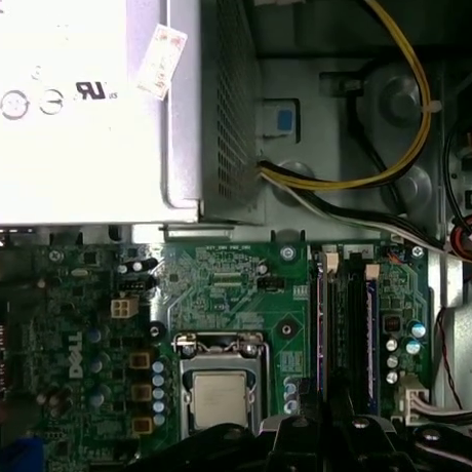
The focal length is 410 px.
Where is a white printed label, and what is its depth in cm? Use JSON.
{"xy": [165, 49], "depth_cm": 8.7}
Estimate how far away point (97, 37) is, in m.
0.087
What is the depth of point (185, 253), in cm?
23.0
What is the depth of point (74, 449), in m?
0.231
